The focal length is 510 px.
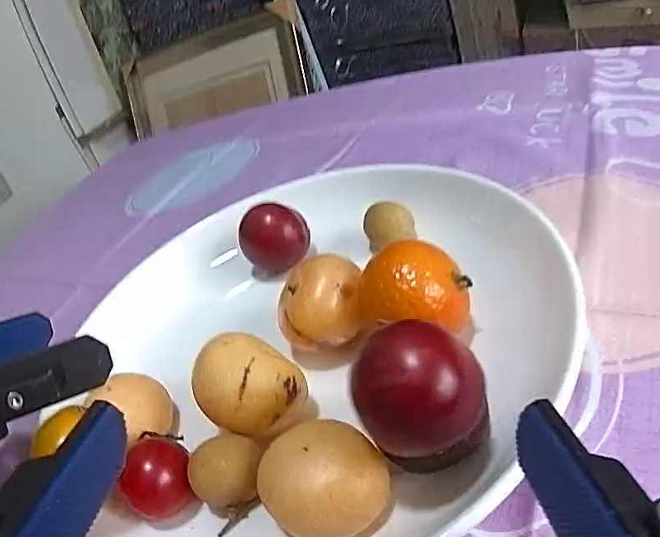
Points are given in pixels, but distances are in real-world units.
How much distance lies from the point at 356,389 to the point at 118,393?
0.12m

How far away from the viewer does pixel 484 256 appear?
0.781 feet

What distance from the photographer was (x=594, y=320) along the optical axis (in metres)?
0.20

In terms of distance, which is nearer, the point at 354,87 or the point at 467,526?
the point at 467,526

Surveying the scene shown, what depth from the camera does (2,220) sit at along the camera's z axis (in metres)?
1.24

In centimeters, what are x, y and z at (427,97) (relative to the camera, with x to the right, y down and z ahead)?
(9.9, -17.3, 48.8)

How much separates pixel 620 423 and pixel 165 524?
0.18 m

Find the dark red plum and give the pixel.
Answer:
(420, 386)

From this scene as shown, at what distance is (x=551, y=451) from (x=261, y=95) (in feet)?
4.48

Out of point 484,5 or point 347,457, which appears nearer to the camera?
point 347,457

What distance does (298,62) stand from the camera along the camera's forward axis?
4.152ft

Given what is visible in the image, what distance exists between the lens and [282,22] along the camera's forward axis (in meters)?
1.21

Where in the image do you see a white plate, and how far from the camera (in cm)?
(536, 253), 20.7 cm

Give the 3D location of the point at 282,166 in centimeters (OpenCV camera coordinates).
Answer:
(-4.3, -9.3, 46.1)

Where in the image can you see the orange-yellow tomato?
[57, 429]

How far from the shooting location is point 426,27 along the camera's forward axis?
3.874ft

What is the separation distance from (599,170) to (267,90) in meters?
1.17

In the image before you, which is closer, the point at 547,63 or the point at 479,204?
the point at 479,204

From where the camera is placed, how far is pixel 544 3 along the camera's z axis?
1.09 meters

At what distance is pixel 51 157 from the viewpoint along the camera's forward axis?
1377mm
